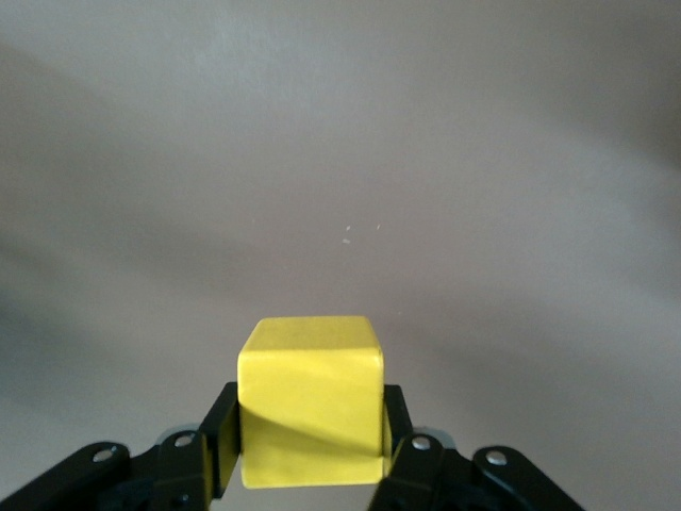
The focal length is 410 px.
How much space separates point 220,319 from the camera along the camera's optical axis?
1.336ft

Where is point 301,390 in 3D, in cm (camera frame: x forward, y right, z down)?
(13.8, -1.4, 4.5)

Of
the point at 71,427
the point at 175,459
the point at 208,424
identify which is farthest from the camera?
the point at 71,427

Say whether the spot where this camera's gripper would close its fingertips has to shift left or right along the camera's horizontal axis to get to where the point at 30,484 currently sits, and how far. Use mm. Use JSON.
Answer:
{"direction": "left", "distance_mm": 64}

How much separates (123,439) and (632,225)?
0.546m

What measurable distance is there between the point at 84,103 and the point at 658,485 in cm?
64.7

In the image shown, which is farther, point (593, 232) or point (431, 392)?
point (431, 392)

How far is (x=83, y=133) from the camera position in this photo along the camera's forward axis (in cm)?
39.0

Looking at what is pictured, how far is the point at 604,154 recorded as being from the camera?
0.337 metres

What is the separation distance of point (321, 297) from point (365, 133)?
154mm

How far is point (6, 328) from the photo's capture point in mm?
441

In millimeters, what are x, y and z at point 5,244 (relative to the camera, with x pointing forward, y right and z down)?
(422, -349, -13)

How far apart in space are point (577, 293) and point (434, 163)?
0.558ft

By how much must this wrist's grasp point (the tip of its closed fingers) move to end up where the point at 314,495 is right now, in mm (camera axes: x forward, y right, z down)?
(268, -20, 192)

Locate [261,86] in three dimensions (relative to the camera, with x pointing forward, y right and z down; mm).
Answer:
(361, -72, -150)

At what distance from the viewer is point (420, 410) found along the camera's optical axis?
0.399 metres

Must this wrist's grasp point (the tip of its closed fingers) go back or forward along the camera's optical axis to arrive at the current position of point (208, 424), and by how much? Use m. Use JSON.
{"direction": "back", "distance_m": 0.036}

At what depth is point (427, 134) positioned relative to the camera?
352 millimetres

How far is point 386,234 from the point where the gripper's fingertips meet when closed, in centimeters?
22.8

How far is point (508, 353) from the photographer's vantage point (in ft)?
1.240

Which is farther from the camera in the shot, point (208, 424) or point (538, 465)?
point (538, 465)

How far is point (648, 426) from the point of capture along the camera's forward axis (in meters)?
0.374

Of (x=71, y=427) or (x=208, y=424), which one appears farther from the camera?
(x=71, y=427)

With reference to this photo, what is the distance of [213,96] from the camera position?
0.368 meters

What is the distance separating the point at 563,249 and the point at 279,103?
27.9 cm

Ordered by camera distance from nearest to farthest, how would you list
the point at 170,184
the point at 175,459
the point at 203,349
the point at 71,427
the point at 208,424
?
the point at 175,459 < the point at 208,424 < the point at 170,184 < the point at 203,349 < the point at 71,427

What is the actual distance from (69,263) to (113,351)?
3.99 inches
